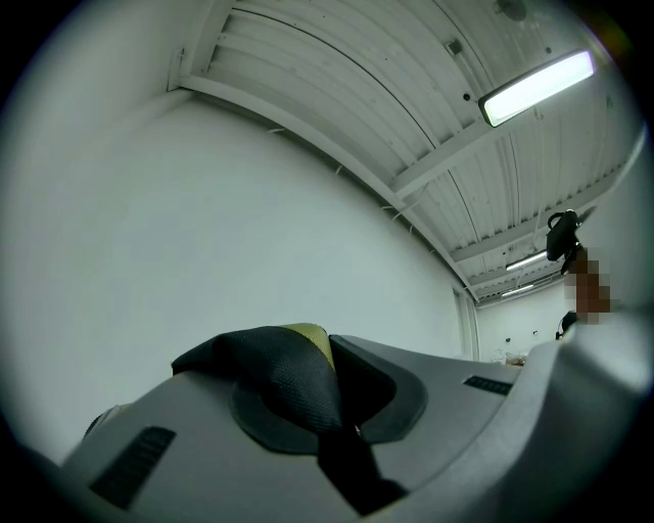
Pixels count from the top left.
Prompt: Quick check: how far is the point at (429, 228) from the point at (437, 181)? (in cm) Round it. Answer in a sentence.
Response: Going straight from the point at (429, 228) to the point at (437, 181) covers 63 cm.

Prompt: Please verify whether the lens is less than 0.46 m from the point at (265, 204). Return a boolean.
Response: False

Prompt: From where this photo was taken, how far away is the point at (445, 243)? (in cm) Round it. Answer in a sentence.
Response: Relative to the camera, the point at (445, 243) sits at a depth of 180 cm.

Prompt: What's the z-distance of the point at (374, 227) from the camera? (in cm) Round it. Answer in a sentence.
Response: Looking through the camera, the point at (374, 227) is about 108 cm away.

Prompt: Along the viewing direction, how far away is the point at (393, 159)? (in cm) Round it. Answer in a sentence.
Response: The estimated depth of the point at (393, 159) from the camera is 102 cm.

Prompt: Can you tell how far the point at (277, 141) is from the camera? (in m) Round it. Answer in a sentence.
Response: The z-distance from the camera to the point at (277, 141) is 0.81 m.

